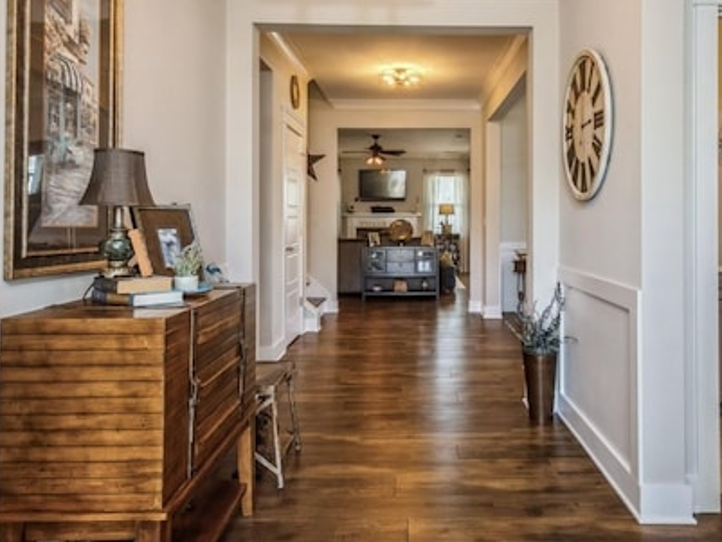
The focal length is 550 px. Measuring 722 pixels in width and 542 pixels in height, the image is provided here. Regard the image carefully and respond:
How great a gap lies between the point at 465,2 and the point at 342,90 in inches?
132

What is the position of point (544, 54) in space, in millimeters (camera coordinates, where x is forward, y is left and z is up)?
(3125, -1089, 1279)

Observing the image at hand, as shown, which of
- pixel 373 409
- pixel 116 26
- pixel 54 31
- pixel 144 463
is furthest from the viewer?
pixel 373 409

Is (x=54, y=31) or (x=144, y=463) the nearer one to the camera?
(x=144, y=463)

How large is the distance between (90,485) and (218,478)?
1179mm

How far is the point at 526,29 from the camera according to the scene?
10.4 ft

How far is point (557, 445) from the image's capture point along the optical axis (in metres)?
2.82

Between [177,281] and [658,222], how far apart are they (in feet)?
5.75

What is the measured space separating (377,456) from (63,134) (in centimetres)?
193

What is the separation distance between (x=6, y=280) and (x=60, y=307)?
15 centimetres

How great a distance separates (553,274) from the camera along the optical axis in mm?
3206

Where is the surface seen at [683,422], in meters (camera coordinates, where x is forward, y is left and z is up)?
(2.13, -1.27, -0.60)

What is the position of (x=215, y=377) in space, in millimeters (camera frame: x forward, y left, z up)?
(1794, 447, -326)

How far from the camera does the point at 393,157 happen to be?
12114 millimetres

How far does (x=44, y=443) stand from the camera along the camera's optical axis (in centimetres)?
144

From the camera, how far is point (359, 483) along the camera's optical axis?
8.16 ft

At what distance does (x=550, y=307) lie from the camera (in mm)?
3145

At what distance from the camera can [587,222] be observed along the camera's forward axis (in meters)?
2.72

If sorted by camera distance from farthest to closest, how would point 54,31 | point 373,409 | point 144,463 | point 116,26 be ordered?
point 373,409
point 116,26
point 54,31
point 144,463

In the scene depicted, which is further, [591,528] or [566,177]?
[566,177]

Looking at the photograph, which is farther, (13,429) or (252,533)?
(252,533)

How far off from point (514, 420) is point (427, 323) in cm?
324

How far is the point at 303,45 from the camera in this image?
187 inches
